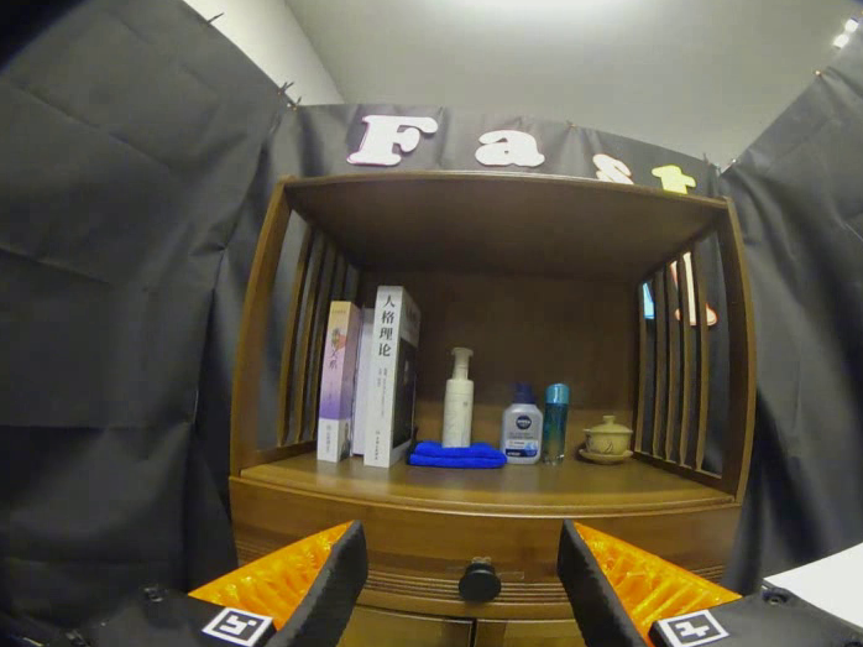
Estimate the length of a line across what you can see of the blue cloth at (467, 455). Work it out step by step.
Physical size ≈ 13.4 cm
Edge pixels: (411, 453), (507, 457)
Size in pixels = √((507 - 411)² + (457 - 453)²) = 96 px
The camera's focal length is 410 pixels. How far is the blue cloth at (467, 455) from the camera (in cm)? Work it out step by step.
Depth = focal length · physical size / size in pixels = 410 · 13.4 / 96 = 57.2 cm
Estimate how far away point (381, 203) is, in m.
0.457
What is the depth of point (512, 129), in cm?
133.1
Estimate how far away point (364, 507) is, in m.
0.351
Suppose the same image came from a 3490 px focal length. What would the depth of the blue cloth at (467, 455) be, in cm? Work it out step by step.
Depth = focal length · physical size / size in pixels = 3490 · 13.4 / 96 = 487.1 cm
